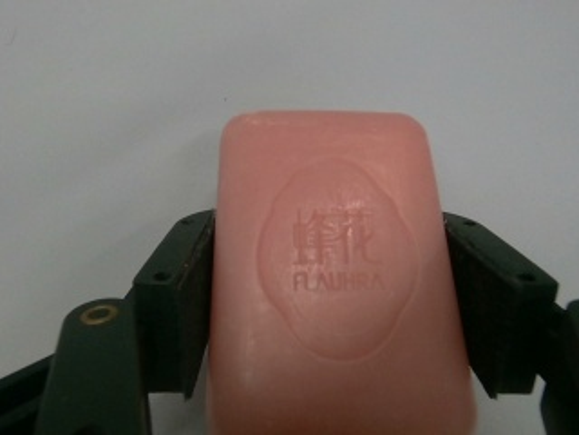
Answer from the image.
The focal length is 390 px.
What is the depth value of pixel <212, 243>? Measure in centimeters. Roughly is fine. 9 centimeters.
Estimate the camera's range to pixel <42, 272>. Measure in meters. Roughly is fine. 0.11 meters.
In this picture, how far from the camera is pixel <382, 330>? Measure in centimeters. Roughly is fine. 8 centimeters.
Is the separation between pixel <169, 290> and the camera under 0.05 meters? No.
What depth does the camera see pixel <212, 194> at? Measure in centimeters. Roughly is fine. 12 centimeters.
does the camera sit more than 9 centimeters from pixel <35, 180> Yes.
